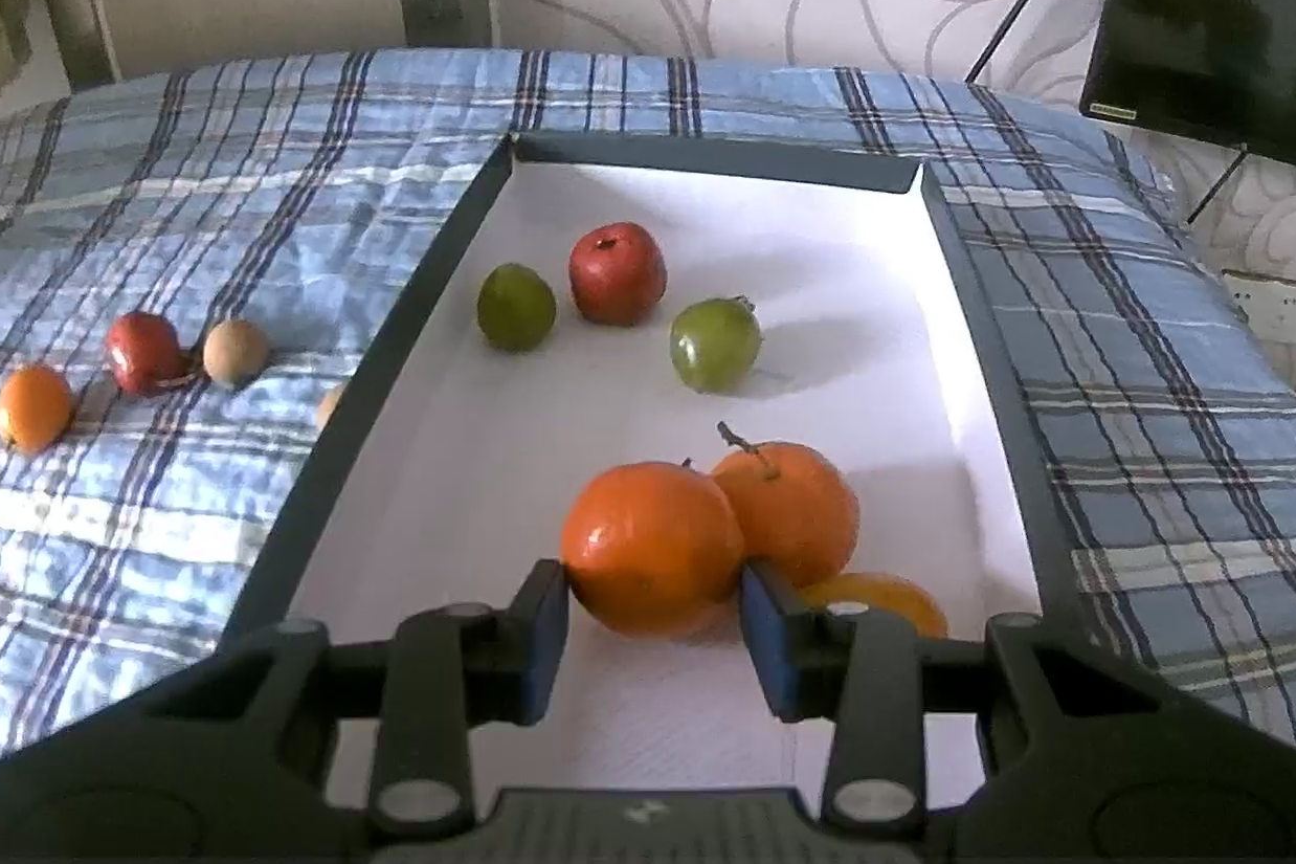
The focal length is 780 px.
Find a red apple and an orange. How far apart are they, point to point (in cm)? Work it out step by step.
Red apple: at (616, 270), depth ≈ 25.5 cm
Orange: at (650, 539), depth ≈ 13.7 cm
Offset in the image plane ≈ 6.6 cm
Depth offset = 25.5 − 13.7 = 11.8 cm
Total distance = √(offset in the image plane² + depth offset²) = √(6.6² + 11.8²) = 13.5 cm
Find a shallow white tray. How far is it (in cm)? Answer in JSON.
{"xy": [482, 445], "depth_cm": 23.1}
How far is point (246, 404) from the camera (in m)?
0.25
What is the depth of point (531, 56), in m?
0.43
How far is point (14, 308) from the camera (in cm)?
29.3
